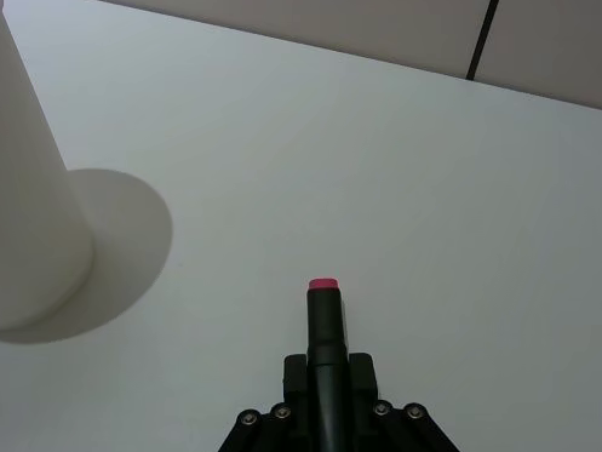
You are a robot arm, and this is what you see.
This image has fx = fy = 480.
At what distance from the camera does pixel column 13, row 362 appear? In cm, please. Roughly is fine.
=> 19 centimetres, roughly.
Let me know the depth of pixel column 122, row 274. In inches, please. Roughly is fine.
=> Somewhere near 8 inches.
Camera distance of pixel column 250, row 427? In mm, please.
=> Close to 139 millimetres.
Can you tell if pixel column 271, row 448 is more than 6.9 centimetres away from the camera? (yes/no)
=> yes
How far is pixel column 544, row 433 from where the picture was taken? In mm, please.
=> Approximately 167 millimetres.
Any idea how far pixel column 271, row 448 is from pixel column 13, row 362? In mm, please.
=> It's about 122 millimetres.
